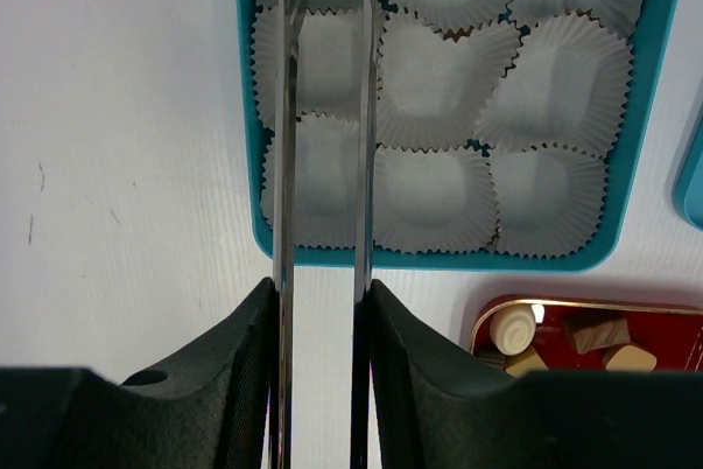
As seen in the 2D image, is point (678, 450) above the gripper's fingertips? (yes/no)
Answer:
No.
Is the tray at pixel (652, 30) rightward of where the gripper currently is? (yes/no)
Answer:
Yes
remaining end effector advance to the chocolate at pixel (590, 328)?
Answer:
Close to 5.4 cm.
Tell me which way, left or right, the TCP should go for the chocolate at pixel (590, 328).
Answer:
Confirmed: right.
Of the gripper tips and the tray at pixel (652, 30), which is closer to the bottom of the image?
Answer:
The gripper tips are nearer the bottom of the image than the tray at pixel (652, 30).
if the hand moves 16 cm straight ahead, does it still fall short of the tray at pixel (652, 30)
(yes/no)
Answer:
No
